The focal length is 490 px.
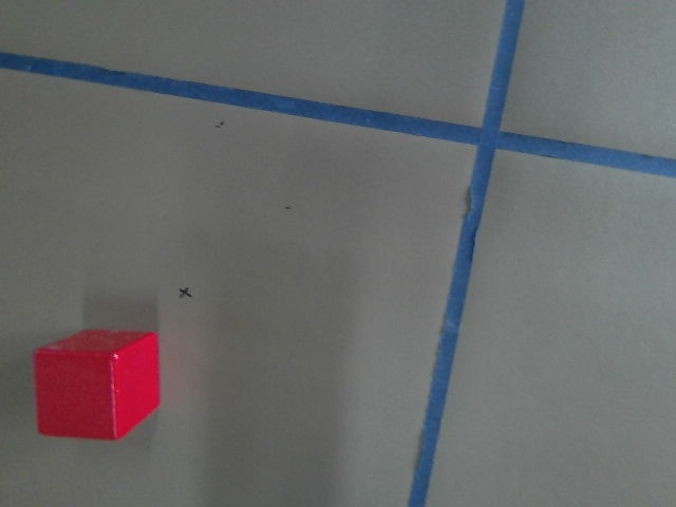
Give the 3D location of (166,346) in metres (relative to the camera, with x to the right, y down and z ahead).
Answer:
(-0.111, 0.061, 0.314)

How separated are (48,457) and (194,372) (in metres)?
0.12

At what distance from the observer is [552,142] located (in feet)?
0.93

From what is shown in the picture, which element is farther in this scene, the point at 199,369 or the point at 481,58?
the point at 199,369

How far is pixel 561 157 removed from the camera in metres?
0.28

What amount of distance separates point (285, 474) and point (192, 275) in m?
0.14

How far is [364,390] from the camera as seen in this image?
0.30 meters

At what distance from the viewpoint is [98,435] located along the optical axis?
0.875ft

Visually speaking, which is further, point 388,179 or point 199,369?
point 199,369

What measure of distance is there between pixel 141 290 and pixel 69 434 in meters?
0.09

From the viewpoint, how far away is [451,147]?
0.941ft

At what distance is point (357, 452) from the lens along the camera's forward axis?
308 millimetres

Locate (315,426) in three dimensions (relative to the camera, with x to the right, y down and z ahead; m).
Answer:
(-0.015, 0.110, 0.309)

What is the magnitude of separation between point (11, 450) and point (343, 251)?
26.5 centimetres

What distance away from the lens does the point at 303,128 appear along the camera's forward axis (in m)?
0.29

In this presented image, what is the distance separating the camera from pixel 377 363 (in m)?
0.30

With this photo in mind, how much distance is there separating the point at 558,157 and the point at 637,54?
2.79 inches

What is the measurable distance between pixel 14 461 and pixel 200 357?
15.4cm

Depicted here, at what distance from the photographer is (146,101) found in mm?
302

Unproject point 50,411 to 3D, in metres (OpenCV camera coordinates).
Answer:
(-0.159, 0.088, 0.267)
